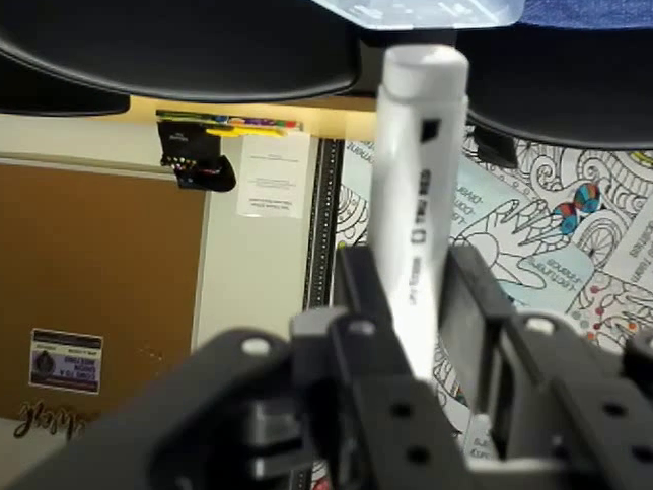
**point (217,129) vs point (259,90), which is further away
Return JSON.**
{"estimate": "point (217,129)"}

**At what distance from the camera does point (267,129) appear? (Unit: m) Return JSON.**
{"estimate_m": 2.283}

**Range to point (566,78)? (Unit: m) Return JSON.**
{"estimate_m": 1.061}

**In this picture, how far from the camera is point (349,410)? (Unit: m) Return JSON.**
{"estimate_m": 0.101}

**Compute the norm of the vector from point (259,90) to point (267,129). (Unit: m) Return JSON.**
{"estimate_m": 1.318}

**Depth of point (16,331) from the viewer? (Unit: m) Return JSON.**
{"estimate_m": 2.931}

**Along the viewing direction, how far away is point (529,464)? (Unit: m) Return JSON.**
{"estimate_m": 0.101}

